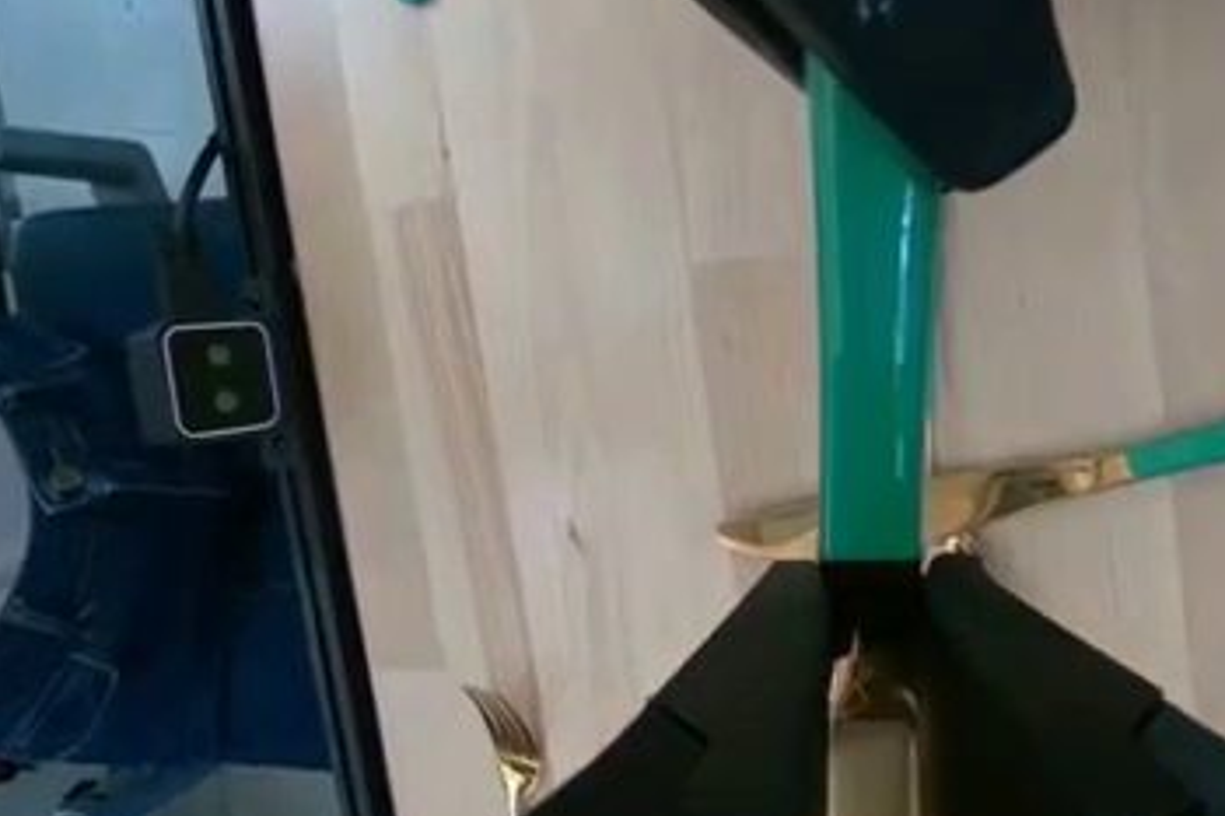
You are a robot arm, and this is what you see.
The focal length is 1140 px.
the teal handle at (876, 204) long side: 4 cm
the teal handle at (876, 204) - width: 1 cm
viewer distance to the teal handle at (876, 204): 10 cm
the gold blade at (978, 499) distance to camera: 33 cm
